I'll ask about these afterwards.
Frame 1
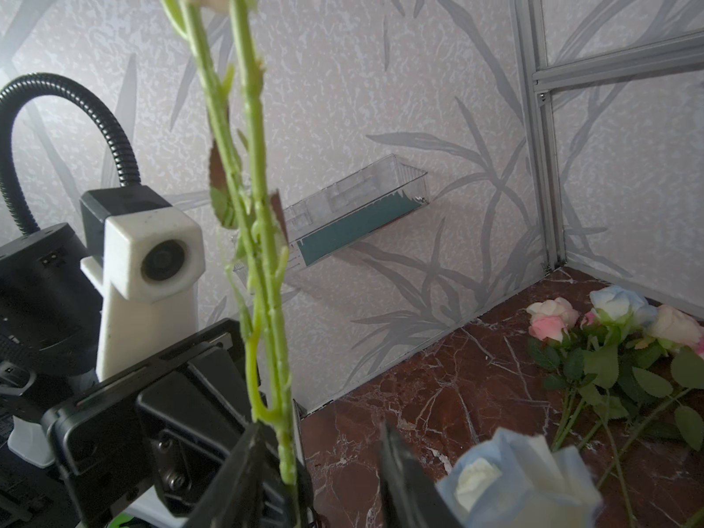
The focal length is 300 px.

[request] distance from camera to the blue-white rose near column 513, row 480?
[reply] 11.4 cm
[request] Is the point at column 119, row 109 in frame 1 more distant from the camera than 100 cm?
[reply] nope
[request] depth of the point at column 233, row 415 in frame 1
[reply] 12.6 cm
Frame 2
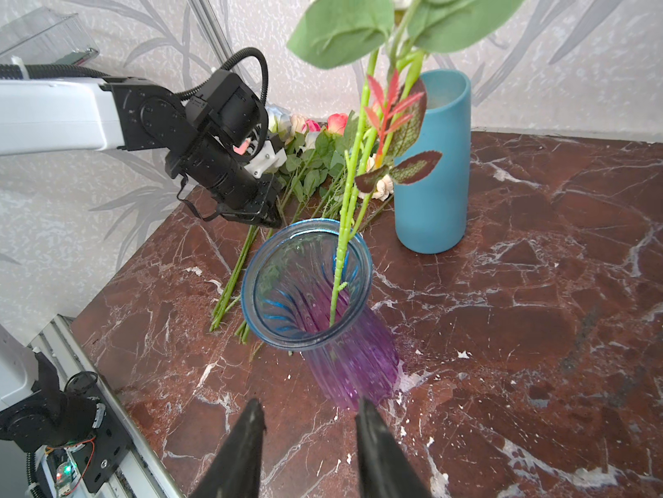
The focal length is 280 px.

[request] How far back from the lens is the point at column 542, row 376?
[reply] 32.7 cm
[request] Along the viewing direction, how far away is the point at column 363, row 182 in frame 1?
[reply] 60.2 cm
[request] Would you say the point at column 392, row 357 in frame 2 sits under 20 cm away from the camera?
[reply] nope
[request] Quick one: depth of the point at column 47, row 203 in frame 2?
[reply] 53.3 cm
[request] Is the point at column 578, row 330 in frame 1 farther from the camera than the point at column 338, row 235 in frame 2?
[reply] yep
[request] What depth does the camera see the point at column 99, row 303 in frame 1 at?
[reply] 16.9 cm
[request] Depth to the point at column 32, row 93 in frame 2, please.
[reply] 21.4 cm
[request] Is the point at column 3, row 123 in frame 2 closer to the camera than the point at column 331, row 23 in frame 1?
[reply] yep
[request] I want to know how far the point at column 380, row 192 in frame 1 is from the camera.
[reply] 61.9 cm
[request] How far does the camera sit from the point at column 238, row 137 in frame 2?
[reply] 35.2 cm
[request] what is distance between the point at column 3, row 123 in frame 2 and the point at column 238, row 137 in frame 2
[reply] 21.2 cm
